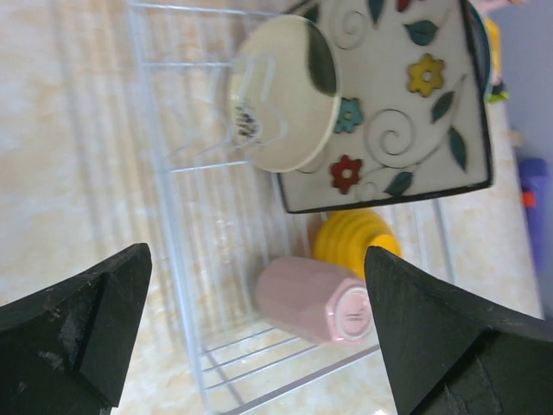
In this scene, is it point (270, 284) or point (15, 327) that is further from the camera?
point (270, 284)

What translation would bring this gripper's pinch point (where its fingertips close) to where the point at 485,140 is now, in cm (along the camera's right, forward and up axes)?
(16.9, 14.6, 7.1)

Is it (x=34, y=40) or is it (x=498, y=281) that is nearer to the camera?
(x=34, y=40)

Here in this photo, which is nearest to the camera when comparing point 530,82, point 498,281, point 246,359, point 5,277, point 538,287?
point 5,277

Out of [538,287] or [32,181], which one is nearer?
[32,181]

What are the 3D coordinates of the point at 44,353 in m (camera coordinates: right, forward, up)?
(-0.048, 0.073, -0.030)

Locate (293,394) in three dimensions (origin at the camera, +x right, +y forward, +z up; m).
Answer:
(0.020, 0.455, -0.228)

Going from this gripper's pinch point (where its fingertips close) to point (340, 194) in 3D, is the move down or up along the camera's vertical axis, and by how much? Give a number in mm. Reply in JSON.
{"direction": "up", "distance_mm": 33}

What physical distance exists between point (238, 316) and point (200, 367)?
66 mm

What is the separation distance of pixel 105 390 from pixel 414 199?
29.2 centimetres

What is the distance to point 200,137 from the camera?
416 millimetres

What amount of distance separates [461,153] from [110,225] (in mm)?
327

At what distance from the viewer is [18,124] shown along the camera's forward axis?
330mm

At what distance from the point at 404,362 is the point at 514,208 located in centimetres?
70.9

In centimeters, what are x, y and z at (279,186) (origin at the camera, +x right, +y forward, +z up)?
(0.3, 43.1, 2.4)

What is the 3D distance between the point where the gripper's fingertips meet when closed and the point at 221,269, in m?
0.281

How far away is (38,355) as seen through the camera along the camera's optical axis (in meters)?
0.071

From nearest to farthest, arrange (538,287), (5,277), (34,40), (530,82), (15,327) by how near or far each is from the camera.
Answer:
(15,327) → (5,277) → (34,40) → (530,82) → (538,287)

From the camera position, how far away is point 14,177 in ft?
1.070

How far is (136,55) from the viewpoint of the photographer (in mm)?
386

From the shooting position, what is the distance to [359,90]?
36.3cm

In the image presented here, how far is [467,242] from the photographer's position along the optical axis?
627mm

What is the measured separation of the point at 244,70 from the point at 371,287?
31.4cm

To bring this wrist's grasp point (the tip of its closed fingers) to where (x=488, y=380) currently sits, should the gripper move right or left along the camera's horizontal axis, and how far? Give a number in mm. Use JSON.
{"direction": "right", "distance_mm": 49}

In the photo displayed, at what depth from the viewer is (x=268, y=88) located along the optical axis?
0.383 metres

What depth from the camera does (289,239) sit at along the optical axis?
46.4 centimetres

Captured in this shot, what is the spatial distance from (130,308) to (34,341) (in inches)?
2.19
